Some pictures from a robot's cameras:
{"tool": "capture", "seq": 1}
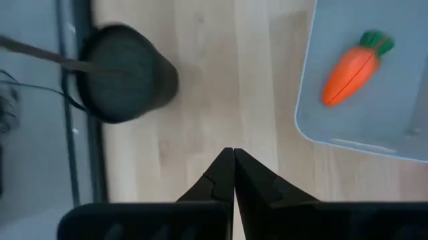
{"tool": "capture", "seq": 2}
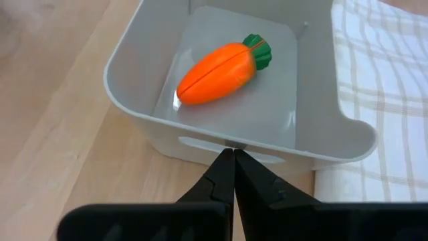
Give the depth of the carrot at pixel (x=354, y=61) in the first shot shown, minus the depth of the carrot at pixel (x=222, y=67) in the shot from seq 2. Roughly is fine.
7 centimetres
